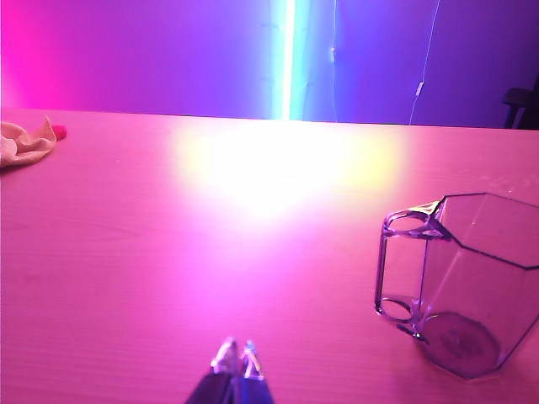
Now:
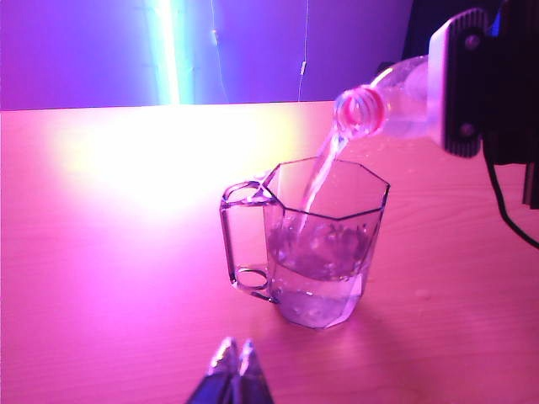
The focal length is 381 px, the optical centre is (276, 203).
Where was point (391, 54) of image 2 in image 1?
[522, 80]
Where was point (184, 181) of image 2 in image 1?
[312, 197]
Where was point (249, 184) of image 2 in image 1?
[412, 214]
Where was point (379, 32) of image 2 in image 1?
[510, 56]
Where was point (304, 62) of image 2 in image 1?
[421, 83]
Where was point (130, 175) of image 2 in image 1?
[263, 185]
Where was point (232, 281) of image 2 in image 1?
[378, 309]
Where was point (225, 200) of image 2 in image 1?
[387, 228]
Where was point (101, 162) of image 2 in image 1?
[236, 169]
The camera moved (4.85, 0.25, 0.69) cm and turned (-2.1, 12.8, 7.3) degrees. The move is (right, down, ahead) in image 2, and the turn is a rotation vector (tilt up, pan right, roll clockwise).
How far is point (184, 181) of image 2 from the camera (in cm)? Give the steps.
Same point in image 1: (312, 197)
Lens distortion: small
With the camera's turn undone = (312, 197) rotated by (2.1, -12.8, -7.3) degrees = (225, 184)
Disparity in x = 225 - 184 = 41 px
Pixels from centre = 225 - 276 = -51 px
Depth = (focal length × move right - pixels from centre × move ahead) / disparity = (381 × 4.85 - (-51) × 0.69) / 41 = (1847.85 - (-35.19)) / 41 = 1883.04 / 41 = 45.9 cm
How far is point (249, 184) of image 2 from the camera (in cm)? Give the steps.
Same point in image 1: (412, 214)
Lens distortion: small
With the camera's turn undone = (412, 214) rotated by (2.1, -12.8, -7.3) degrees = (321, 189)
Disparity in x = 321 - 249 = 72 px
Pixels from centre = 321 - 276 = 45 px
Depth = (focal length × move right - pixels from centre × move ahead) / disparity = (381 × 4.85 - 45 × 0.69) / 72 = (1847.85 - 31.05) / 72 = 1816.8 / 72 = 25.2 cm
